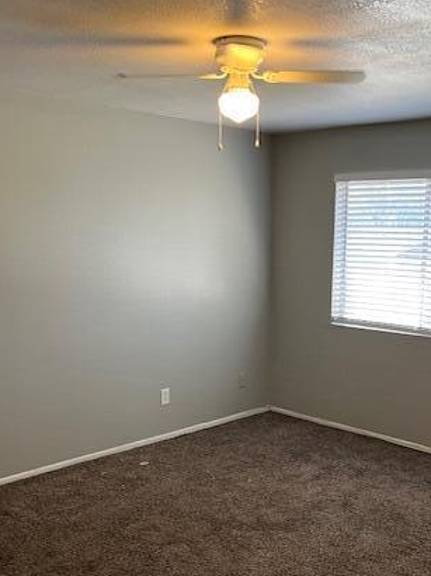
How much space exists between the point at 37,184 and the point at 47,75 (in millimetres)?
850

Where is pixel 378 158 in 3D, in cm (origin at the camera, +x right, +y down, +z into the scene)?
(117, -93, 484)

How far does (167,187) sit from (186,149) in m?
0.32

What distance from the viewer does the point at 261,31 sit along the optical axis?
2.53 metres

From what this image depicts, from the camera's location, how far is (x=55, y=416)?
14.2ft

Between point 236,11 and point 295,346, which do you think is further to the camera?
point 295,346

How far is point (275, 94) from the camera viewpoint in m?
3.71

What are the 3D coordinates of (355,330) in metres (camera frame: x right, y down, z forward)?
(1.08, 0.33, 5.07)

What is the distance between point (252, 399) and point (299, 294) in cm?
98

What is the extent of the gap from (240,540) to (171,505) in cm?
58

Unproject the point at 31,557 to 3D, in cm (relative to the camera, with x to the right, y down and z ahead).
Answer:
(-89, 130, 320)

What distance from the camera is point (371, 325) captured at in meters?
5.01

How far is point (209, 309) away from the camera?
5.18m

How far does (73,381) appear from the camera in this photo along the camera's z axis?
14.5 feet

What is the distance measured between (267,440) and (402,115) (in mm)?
2459

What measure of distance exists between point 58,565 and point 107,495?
817mm

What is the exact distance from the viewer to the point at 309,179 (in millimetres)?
5301

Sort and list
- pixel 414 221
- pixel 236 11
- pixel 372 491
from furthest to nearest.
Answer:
pixel 414 221
pixel 372 491
pixel 236 11

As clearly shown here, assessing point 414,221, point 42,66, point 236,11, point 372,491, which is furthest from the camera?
point 414,221

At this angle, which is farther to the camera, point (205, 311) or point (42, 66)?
point (205, 311)

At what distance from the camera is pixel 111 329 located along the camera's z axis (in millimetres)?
4602

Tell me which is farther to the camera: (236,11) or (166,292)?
(166,292)

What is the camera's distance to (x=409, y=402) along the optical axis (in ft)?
15.5
